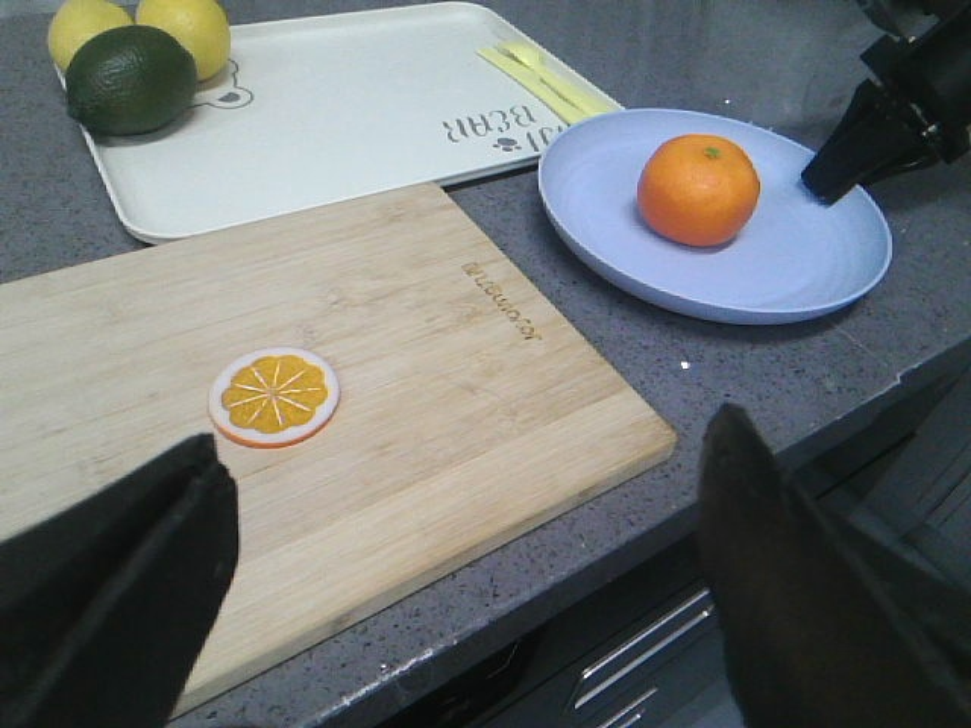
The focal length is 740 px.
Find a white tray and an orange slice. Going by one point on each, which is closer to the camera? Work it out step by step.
White tray: pixel (349, 105), depth ~ 56.9 cm
Orange slice: pixel (278, 393), depth ~ 34.0 cm
Compare the depths: 34.0 < 56.9
Answer: orange slice
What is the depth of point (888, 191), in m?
0.551
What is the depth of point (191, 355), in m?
0.355
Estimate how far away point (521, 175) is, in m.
0.527
